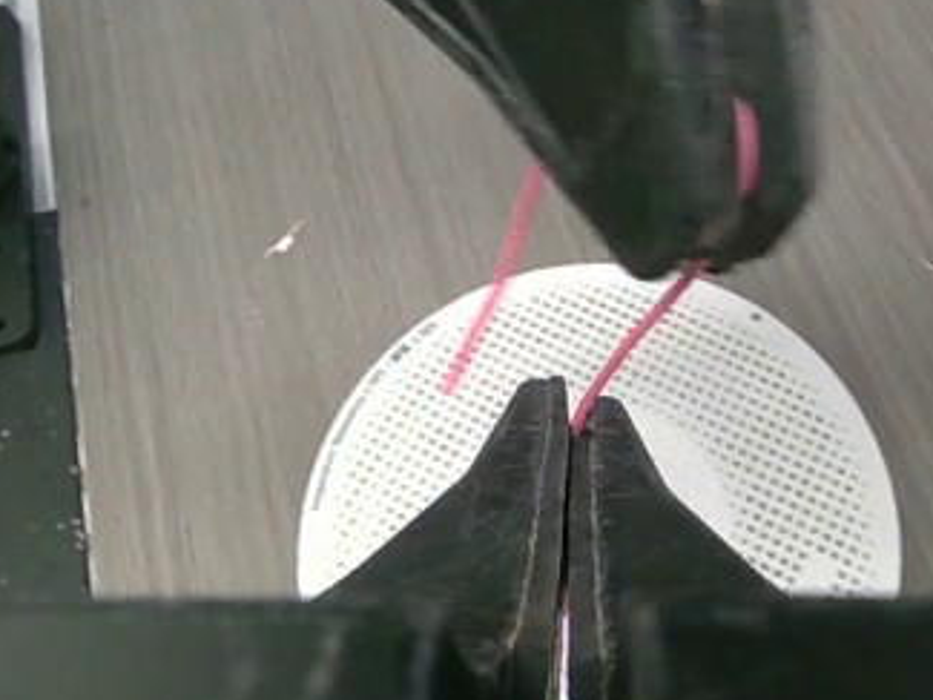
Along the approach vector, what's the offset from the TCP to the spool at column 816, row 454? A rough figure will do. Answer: 12 centimetres.
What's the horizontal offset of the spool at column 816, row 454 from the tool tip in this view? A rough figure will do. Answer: 8 centimetres right.
